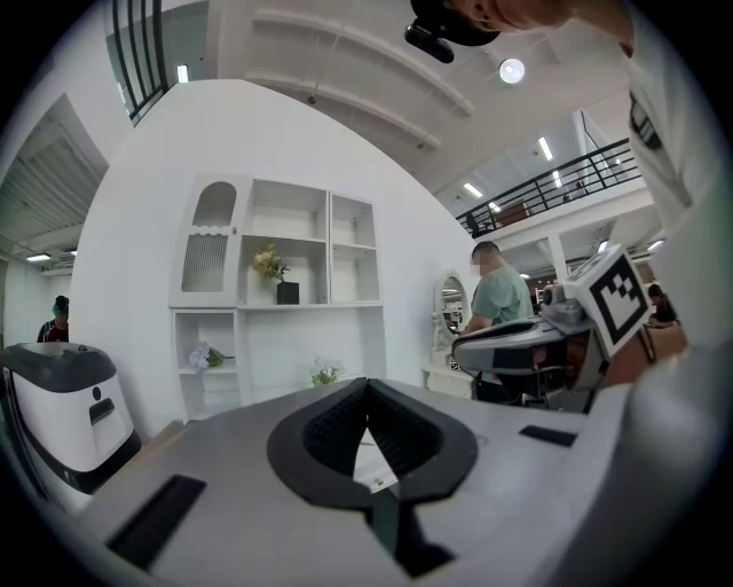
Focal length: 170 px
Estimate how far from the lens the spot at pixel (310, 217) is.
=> 1.04 meters.
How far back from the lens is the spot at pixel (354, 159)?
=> 1.30 meters.
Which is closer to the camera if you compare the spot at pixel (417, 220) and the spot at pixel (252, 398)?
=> The spot at pixel (252, 398).
